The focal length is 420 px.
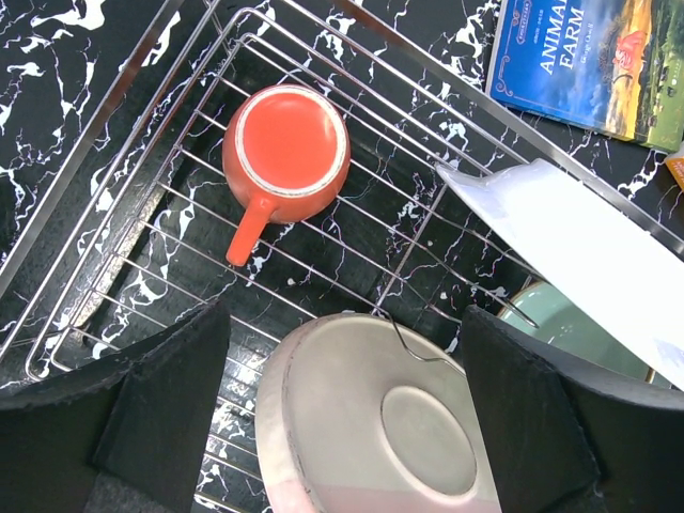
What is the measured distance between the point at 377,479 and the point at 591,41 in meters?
0.412

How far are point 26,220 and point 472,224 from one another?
0.360 m

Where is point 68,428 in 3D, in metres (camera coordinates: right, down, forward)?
(-0.043, 0.026, 0.064)

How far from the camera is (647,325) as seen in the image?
17.4 centimetres

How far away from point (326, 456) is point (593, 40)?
1.379 feet

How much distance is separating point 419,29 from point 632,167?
249 mm

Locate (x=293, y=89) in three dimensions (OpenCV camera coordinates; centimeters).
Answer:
(-2.7, -8.8, 21.4)

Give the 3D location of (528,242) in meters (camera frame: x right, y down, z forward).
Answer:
(0.080, -0.008, 0.183)

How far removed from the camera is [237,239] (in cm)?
24.9

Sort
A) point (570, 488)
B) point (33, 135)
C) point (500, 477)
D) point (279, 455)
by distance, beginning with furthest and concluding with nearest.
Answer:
point (33, 135) → point (279, 455) → point (500, 477) → point (570, 488)

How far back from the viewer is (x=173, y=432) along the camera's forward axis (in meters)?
0.102

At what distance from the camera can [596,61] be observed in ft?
1.253

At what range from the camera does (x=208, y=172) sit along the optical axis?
331 millimetres

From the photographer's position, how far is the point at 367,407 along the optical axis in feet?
0.787

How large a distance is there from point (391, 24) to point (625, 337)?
307 millimetres

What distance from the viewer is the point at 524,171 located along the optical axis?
0.780ft

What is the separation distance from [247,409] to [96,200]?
0.204 m

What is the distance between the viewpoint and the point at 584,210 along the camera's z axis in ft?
0.660

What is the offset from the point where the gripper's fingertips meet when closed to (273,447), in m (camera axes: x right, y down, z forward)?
(-0.032, 0.067, 0.045)

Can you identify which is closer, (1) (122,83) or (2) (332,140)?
(2) (332,140)

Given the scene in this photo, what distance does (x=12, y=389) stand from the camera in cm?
31.3

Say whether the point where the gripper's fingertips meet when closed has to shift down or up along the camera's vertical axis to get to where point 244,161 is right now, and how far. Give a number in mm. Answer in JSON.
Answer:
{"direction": "up", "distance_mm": 69}

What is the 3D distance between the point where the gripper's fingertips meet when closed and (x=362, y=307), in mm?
215

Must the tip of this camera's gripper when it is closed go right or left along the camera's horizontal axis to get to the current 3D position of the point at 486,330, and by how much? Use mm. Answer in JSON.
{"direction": "right", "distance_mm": 43}

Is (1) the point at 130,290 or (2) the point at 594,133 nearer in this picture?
(1) the point at 130,290

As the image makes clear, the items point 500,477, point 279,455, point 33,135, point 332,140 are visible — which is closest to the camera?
point 500,477

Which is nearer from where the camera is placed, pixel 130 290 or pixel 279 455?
pixel 279 455
